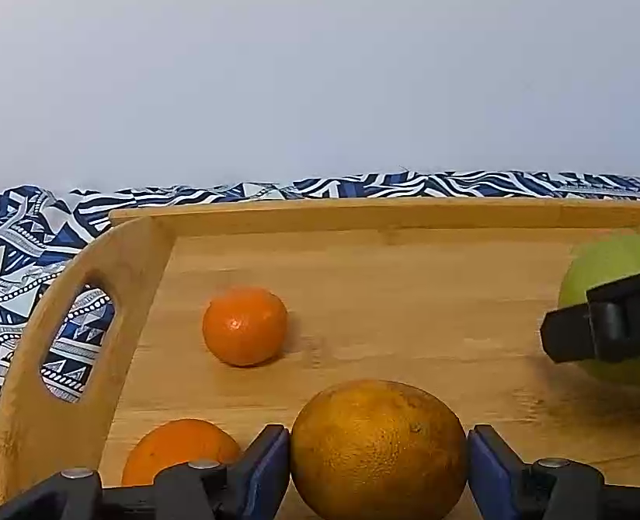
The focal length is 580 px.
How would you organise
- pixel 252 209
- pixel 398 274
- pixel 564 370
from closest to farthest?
pixel 564 370, pixel 398 274, pixel 252 209

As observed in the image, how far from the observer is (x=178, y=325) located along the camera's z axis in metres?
0.267

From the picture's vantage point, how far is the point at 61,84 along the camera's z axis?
455mm

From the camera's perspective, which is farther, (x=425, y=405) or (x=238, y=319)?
(x=238, y=319)

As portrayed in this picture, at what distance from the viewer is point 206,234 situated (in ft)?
1.124

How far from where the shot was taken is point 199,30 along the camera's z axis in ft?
1.483

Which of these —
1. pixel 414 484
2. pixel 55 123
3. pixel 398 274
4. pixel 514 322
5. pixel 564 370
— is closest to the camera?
pixel 414 484

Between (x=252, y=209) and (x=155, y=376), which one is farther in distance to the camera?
(x=252, y=209)

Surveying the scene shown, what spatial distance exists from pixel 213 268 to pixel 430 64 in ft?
0.970

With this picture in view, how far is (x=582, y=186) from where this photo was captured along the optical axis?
1.559ft

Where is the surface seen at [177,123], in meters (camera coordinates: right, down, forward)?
(-0.125, -0.119, 0.488)

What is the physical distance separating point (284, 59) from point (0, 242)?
270 millimetres

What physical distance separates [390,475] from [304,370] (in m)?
0.113

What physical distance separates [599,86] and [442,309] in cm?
38.0

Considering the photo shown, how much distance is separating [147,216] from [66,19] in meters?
0.231

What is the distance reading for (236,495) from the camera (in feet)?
0.335

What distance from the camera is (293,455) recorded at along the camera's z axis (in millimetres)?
139

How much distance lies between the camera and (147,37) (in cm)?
44.8

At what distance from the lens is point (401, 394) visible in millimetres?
140

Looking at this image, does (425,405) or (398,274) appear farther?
(398,274)

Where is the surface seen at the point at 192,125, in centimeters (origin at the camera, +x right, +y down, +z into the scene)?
(-11.2, -11.7, 49.0)

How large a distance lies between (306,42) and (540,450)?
1.266 feet

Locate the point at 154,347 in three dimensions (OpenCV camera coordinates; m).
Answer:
(-0.075, 0.038, 0.252)
